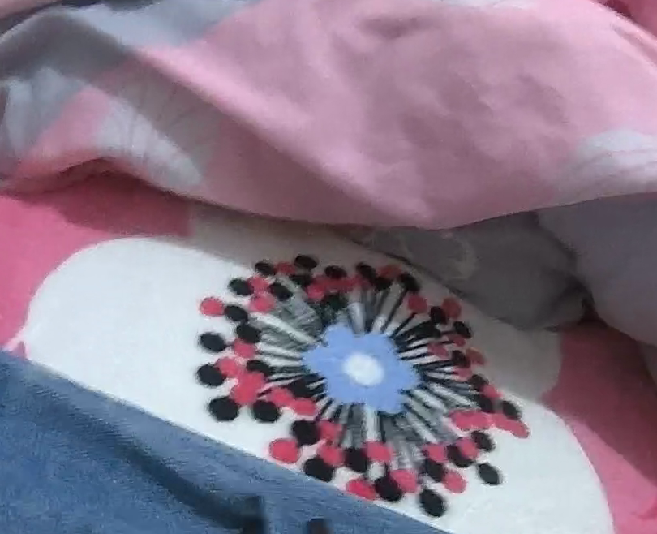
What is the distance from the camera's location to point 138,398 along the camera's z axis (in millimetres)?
197

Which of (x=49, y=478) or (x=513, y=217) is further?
(x=513, y=217)

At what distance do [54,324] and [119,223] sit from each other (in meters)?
0.07

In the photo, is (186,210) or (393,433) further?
(186,210)

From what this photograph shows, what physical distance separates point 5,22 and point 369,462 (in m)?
0.24

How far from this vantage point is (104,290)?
9.13 inches

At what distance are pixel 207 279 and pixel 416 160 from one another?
99 mm

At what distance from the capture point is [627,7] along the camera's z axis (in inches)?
10.59

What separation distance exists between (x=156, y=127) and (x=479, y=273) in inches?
6.30

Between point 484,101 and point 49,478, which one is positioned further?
point 484,101

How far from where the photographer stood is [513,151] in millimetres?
217

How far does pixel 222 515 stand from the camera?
13.7 centimetres

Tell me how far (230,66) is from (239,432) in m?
0.14

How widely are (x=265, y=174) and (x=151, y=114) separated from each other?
0.05 m

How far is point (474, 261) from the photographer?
0.927 feet

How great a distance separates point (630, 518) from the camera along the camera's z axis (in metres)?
0.23

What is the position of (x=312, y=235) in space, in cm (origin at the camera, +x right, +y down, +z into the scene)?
(-0.7, -1.5, 29.0)

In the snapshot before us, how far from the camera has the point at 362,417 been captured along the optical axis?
8.75 inches

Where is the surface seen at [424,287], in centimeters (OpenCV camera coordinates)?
(4.6, 0.9, 28.9)

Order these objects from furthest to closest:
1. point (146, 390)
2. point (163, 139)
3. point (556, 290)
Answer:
point (556, 290)
point (163, 139)
point (146, 390)

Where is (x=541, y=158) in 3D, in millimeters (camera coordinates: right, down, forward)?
(77, -42, 213)

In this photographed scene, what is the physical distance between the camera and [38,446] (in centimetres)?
15.3

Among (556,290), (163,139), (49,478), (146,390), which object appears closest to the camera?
(49,478)
